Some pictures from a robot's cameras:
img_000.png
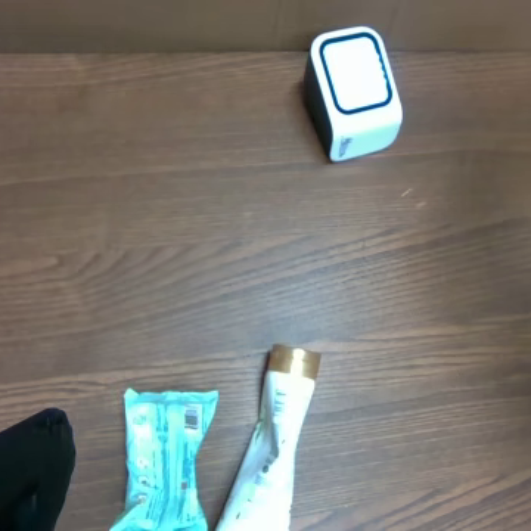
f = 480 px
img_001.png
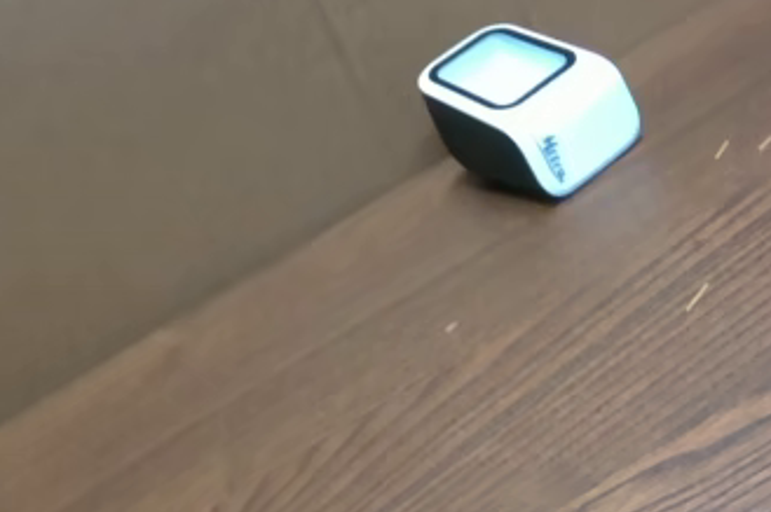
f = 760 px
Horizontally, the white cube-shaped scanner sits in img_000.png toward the right.
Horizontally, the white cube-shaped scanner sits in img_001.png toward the right.
